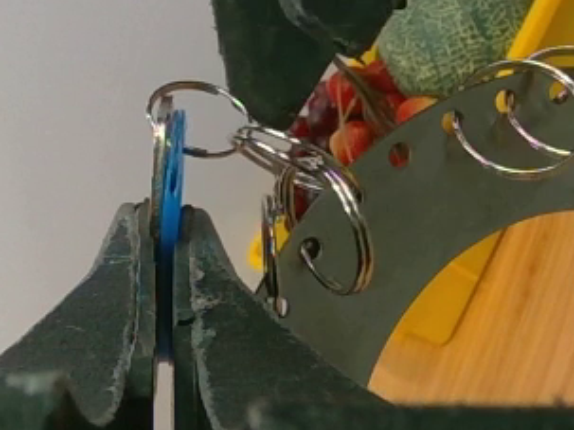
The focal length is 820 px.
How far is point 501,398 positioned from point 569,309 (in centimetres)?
6.6

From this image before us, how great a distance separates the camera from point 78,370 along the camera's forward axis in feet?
0.256

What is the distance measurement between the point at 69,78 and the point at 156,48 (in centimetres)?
8.7

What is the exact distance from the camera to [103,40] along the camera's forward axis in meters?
0.715

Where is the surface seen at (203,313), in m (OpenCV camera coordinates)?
(-0.010, 0.011, 0.097)

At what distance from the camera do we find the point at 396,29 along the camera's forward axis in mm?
593

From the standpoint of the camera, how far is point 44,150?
0.695m

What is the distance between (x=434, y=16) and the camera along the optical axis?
572 mm

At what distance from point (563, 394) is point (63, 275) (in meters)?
0.410

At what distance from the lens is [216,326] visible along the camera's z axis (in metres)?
0.094

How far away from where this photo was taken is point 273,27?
6.29 inches

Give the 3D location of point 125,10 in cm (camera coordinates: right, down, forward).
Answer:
(-14.7, -18.7, 72.4)

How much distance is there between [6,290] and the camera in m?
0.683

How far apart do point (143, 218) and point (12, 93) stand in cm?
59.9
